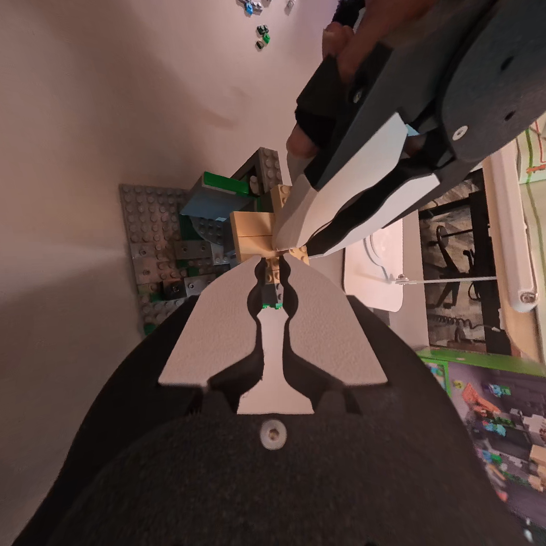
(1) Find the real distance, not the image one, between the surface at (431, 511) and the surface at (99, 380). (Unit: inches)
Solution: My estimate is 7.8 inches.
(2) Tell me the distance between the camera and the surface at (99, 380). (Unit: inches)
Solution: About 6.4 inches.
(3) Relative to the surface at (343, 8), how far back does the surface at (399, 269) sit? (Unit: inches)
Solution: by 12.2 inches
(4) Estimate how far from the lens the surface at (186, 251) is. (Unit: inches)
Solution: It's roughly 7.9 inches from the lens.
